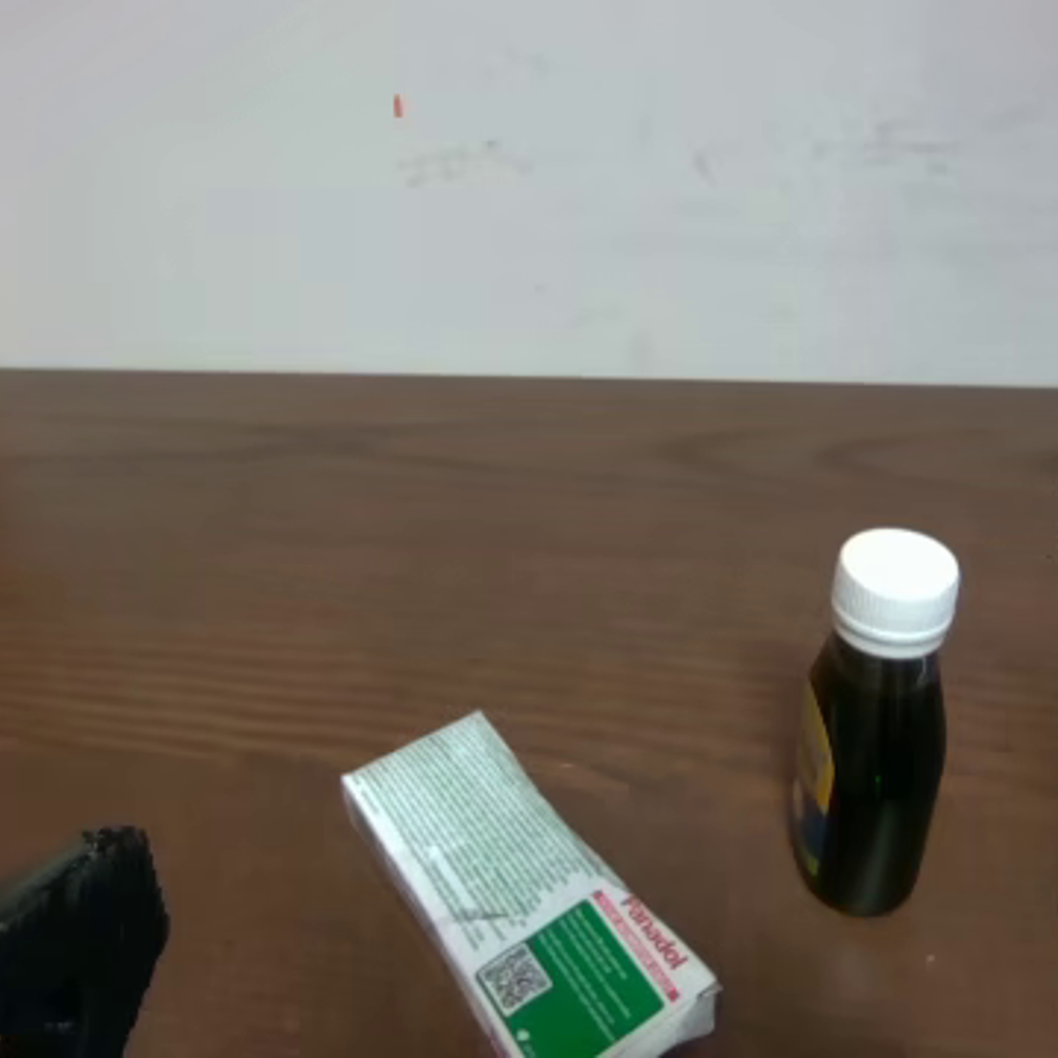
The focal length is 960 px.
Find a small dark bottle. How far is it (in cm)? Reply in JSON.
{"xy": [871, 733], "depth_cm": 24.3}
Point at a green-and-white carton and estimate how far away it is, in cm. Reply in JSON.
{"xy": [586, 983], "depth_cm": 22.9}
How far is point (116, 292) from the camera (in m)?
0.626
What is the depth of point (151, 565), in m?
0.447
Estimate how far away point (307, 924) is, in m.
0.280
